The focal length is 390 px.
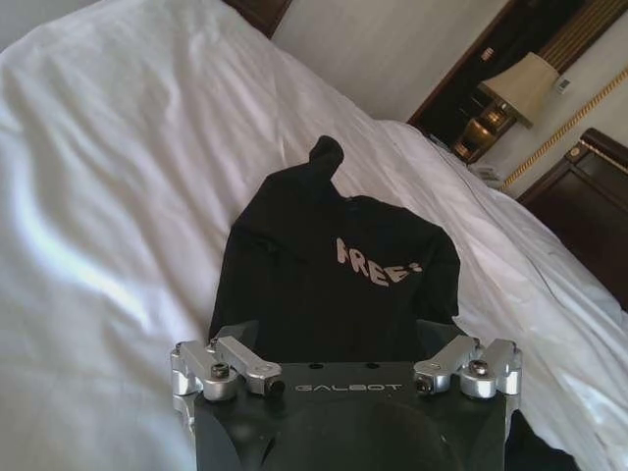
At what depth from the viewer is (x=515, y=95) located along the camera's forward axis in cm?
229.3

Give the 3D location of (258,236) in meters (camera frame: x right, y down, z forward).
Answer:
(-0.067, -0.005, 0.457)

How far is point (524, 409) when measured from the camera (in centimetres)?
59.3

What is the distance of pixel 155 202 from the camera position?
0.405m

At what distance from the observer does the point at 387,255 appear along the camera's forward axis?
0.684m

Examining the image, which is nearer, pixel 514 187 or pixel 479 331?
pixel 479 331

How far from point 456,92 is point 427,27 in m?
0.610

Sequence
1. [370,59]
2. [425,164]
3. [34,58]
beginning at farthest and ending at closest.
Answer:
[370,59], [425,164], [34,58]

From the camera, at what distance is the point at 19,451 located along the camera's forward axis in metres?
0.202

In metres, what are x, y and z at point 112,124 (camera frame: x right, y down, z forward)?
(-0.240, -0.138, 0.454)

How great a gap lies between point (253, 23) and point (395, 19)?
1.276 metres

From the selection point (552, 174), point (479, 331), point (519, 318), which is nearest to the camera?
point (479, 331)

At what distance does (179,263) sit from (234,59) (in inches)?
28.66

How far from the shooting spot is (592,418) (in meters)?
0.698

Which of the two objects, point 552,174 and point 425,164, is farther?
point 552,174

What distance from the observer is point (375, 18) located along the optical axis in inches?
124.74

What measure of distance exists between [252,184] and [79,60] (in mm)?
291

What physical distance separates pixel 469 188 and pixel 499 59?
2627 millimetres

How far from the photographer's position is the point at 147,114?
52.0 centimetres

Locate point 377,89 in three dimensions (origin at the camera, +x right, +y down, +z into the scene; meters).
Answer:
(0.564, -1.387, 3.538)

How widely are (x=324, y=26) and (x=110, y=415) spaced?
347.2 centimetres

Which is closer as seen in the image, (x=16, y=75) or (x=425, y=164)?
(x=16, y=75)

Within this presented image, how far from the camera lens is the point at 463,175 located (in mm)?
1503
